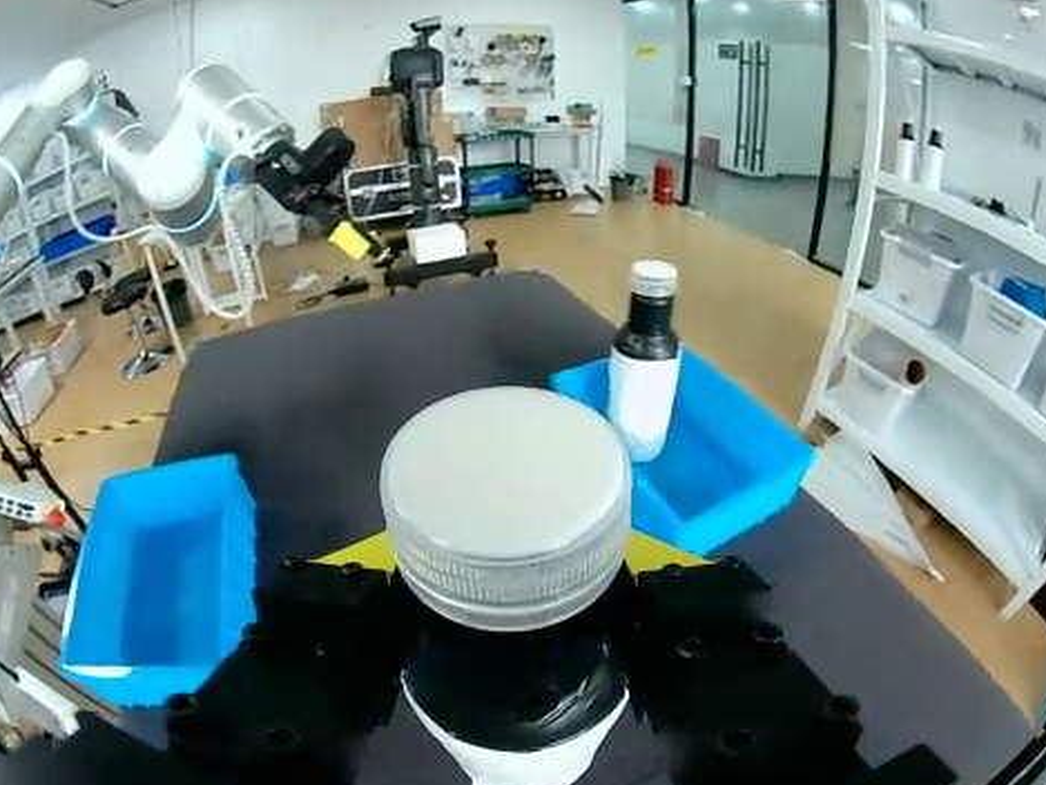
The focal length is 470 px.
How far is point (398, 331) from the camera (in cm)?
71.8
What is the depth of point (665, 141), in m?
4.31
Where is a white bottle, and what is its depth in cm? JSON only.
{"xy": [645, 351], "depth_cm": 40.3}
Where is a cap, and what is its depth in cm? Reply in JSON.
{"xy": [652, 277], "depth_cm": 37.7}
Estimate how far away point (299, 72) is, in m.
3.19
